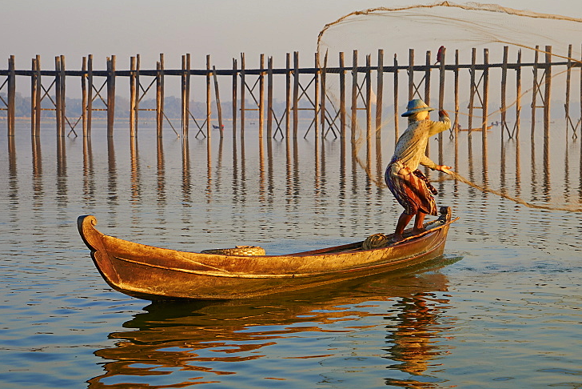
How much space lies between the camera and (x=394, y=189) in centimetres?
1128

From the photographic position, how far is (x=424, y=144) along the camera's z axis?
36.7 ft

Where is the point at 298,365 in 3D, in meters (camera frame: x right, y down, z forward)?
(0.06, 1.43, 6.88)

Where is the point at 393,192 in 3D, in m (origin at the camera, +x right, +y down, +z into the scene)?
(1.45, -0.03, 11.48)

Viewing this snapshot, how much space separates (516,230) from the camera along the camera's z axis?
14.4 metres

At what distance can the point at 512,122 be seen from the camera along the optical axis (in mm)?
55385

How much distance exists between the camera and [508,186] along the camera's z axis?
2086 centimetres

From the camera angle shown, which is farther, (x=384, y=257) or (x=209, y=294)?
(x=384, y=257)

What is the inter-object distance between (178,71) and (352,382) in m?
38.2

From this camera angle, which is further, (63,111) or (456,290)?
(63,111)

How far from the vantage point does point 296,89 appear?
41650 millimetres

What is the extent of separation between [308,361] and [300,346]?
17.9 inches

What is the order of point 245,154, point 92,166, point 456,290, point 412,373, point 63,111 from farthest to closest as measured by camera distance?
1. point 63,111
2. point 245,154
3. point 92,166
4. point 456,290
5. point 412,373

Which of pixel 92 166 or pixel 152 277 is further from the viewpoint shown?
pixel 92 166

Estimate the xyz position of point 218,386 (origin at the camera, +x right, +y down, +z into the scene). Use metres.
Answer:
(-0.56, 1.48, 6.37)

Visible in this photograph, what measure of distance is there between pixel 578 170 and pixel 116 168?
15.4 m

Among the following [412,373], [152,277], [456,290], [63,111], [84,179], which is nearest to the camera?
[412,373]

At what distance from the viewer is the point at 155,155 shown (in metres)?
36.8

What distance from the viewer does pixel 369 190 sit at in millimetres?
20864

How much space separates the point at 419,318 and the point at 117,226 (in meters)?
7.73

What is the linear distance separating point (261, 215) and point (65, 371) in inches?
384

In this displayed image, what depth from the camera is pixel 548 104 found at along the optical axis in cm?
3588

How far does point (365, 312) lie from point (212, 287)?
5.48 feet
